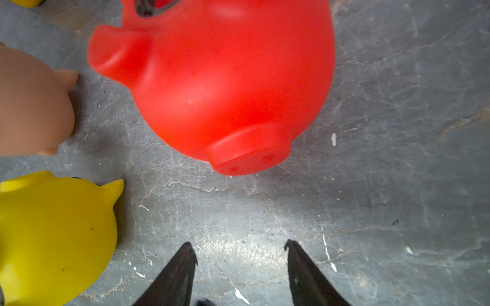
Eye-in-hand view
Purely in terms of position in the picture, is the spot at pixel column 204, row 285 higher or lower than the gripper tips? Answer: lower
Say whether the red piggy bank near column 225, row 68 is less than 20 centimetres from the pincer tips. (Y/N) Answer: Y
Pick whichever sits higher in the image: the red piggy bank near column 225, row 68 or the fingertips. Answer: the red piggy bank near column 225, row 68
